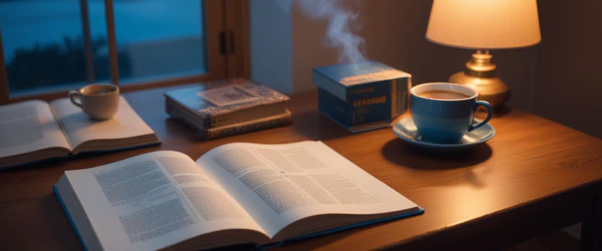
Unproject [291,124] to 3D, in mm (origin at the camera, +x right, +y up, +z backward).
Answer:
(-21, 3, -1236)

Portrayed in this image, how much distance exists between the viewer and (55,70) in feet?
19.6

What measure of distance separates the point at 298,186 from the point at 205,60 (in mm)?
912

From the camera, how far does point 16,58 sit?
6.14m

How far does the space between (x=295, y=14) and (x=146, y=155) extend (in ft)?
2.14

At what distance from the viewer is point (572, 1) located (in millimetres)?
1606

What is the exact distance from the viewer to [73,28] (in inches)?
275

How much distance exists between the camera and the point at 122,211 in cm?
78

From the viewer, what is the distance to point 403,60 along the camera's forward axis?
1.70 meters

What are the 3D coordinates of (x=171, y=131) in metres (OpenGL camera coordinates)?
(-0.27, -0.01, -1.19)

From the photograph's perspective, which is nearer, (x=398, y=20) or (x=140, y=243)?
(x=140, y=243)

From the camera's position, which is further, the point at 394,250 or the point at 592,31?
the point at 592,31

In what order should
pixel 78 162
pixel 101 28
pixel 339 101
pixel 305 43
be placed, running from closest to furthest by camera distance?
pixel 78 162
pixel 339 101
pixel 305 43
pixel 101 28

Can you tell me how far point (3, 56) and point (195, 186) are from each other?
33.4 inches

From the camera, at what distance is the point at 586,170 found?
971 millimetres

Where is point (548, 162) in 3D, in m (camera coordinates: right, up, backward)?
(0.44, -0.07, -1.01)

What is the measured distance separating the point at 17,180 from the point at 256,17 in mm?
839

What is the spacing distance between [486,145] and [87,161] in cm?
75

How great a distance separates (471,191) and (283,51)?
2.55ft

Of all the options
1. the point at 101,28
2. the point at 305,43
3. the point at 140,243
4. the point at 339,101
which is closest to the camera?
the point at 140,243

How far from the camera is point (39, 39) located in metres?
6.76

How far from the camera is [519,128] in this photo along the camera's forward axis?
3.90ft

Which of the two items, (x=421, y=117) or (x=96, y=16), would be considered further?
(x=96, y=16)
